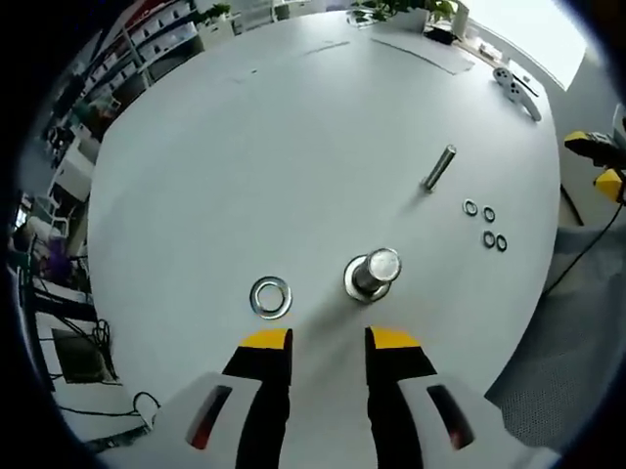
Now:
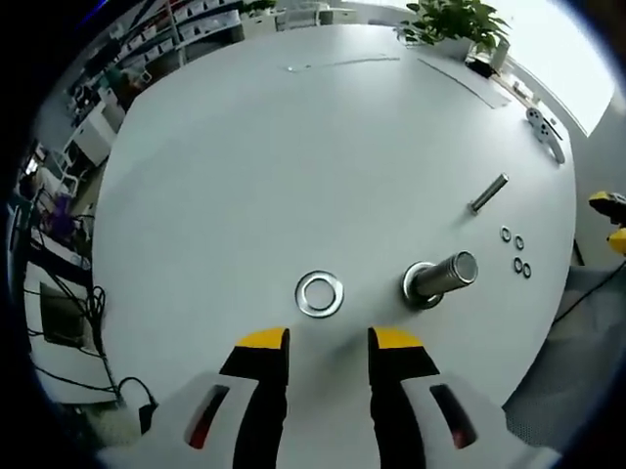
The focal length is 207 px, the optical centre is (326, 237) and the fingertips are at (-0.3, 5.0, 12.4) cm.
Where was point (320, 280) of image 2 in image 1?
[269, 285]
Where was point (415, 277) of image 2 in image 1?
[356, 271]
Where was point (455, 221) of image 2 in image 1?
[406, 203]
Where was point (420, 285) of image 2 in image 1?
[358, 281]
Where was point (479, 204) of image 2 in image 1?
[432, 182]
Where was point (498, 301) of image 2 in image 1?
[468, 281]
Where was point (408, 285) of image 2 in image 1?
[349, 282]
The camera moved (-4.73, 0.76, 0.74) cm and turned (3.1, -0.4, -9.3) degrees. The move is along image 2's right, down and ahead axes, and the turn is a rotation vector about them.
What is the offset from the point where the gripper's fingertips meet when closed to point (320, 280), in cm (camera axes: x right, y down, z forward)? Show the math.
In image 1: (269, 285)
Lens distortion: small
Without the rotation = (269, 285) rotated by (-3.1, 0.4, 9.3) degrees = (262, 287)
Shift in x = 262 − 320 = -58 px
Pixels from centre = 262 − 326 = -64 px
Depth = (focal length × move right − pixels from centre × move ahead) / shift = (207 × (-4.73) − (-64) × 0.74) / (-58) = (-979.11 − (-47.36)) / (-58) = -931.75 / (-58) = 16.1 cm
Right of the camera = (x − centre x) × depth / focal length = (320 − 326) × 16.1 / 207 = -0.5 cm
Down from the camera = (y − centre y) × depth / focal length = (280 − 237) × 16.1 / 207 = 3.3 cm
From the fingertips = (right, down, depth) − fingertips = (-0.5, 3.3, 16.1) − (-0.3, 5.0, 12.4) = (-0.2, -1.7, 3.7) cm
If I closed now, would that point be between the fingertips? no
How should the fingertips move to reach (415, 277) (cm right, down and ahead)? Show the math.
In image 1: (356, 271)
Lens distortion: too large to triangulate
Estimated depth ≈ 14.2 cm
Right of the camera ≈ 6.6 cm
Down from the camera ≈ 2.9 cm
From the fingertips = (right, down, depth) − fingertips = (6.6, 2.9, 14.2) − (-0.3, 5.0, 12.4) = (6.9, -2.1, 1.8) cm
If I closed now, would that point be between the fingertips? no
